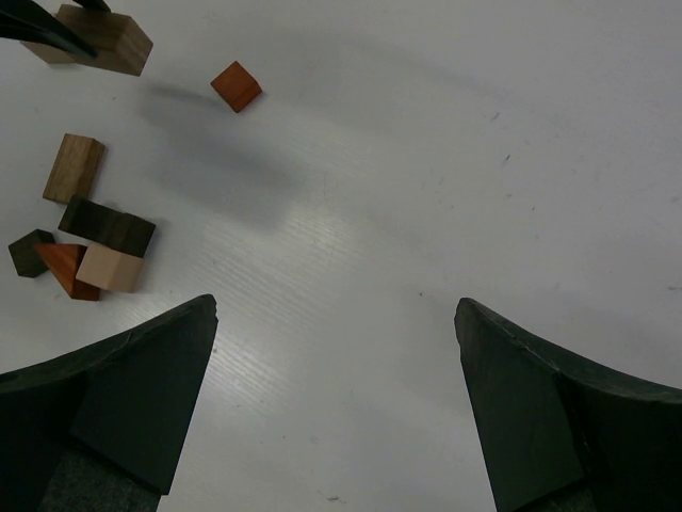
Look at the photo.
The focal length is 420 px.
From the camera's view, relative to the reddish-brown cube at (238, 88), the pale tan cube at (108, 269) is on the left.
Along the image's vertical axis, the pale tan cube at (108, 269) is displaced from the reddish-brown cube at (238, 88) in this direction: down.
